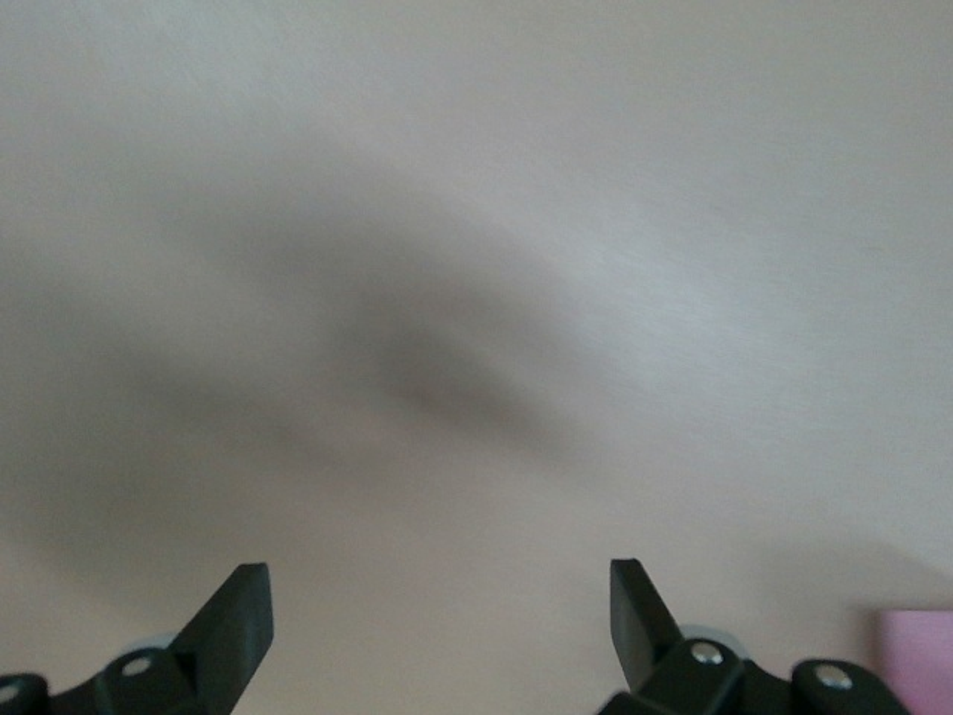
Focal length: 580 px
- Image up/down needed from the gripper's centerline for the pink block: Down.
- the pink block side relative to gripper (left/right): Right.
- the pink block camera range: 0.281 m.
